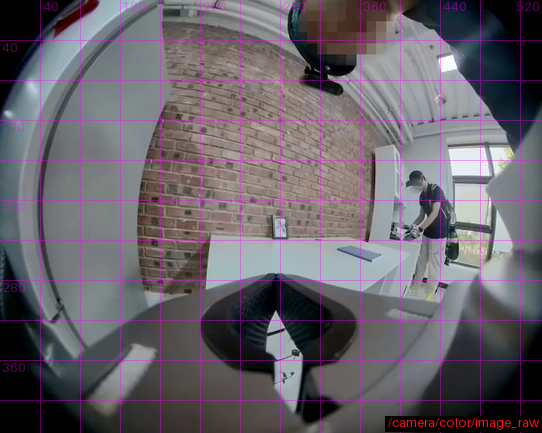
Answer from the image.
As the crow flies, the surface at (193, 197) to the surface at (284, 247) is 21.2 inches.
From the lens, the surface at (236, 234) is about 28.5 inches away.
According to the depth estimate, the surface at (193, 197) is 23.8 inches from the camera.
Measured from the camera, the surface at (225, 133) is 24.5 inches away.
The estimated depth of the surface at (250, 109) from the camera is 25.7 inches.
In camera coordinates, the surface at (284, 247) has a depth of 25.1 inches.
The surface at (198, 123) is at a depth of 21.7 inches.
